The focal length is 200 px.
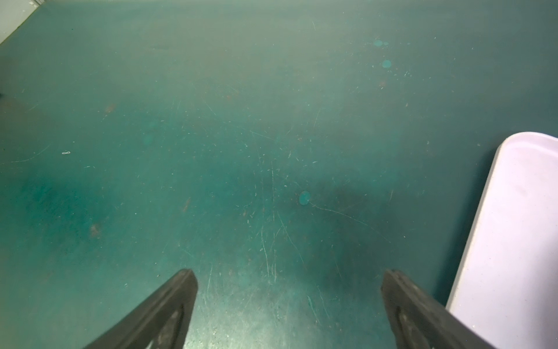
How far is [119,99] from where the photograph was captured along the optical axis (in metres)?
0.327

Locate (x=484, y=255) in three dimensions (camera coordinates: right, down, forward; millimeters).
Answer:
(176, 71, 174)

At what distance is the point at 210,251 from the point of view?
210mm

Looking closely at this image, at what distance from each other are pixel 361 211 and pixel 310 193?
2.22 inches

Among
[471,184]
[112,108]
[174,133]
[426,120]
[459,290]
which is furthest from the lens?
[112,108]

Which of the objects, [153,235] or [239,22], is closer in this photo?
[153,235]

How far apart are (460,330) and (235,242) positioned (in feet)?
0.614

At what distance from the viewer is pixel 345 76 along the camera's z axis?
291 mm

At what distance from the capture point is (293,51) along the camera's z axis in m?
0.327

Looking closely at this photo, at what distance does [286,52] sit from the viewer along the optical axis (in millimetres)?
328

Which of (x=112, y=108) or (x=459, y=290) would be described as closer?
(x=459, y=290)

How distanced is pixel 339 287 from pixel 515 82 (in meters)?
0.332

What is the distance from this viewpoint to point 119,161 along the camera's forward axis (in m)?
0.273

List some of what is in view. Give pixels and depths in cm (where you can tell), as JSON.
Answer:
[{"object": "green mat", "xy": [241, 135], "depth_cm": 26.8}, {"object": "lilac tray", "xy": [519, 229]}]

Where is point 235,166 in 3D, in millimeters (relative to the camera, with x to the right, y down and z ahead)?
(-63, -4, 249)

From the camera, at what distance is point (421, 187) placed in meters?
0.212

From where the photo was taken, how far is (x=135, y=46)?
15.21 inches

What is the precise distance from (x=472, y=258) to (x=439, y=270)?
0.094 feet
